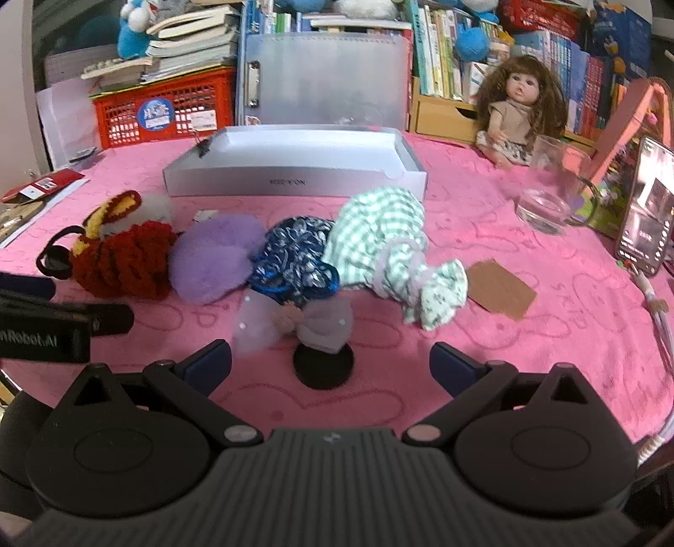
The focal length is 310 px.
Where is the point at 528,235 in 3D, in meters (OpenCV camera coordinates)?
(0.205, -0.034, 0.285)

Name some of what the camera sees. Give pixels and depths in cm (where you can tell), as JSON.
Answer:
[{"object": "brown card", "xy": [501, 290], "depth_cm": 21.7}, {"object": "doll", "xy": [517, 109], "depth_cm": 45.6}, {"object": "phone", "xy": [645, 214]}, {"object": "glass mug", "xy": [547, 189]}, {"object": "red crochet scrunchie", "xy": [121, 261], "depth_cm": 17.2}, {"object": "open white box", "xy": [295, 168], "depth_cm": 30.8}]

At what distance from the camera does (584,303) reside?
0.206 metres

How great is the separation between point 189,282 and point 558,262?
318 mm

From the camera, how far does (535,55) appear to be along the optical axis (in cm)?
44.8

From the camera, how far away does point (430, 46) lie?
0.524 m

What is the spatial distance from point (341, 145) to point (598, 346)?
44.0 cm

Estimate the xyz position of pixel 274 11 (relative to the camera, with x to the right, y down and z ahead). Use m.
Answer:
(-0.119, -0.511, 0.459)

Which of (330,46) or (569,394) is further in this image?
(330,46)

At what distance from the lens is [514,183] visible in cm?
41.3

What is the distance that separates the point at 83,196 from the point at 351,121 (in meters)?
0.500

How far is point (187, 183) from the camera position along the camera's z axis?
0.320m

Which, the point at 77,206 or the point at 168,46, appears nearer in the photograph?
the point at 77,206

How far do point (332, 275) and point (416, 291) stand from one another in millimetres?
51

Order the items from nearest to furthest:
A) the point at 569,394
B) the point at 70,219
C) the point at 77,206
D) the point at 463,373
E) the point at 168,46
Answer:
the point at 569,394
the point at 463,373
the point at 70,219
the point at 77,206
the point at 168,46

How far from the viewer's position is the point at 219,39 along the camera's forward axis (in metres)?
0.459

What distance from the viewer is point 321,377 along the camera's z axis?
15.8 centimetres

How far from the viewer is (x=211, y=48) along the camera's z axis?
0.470 metres
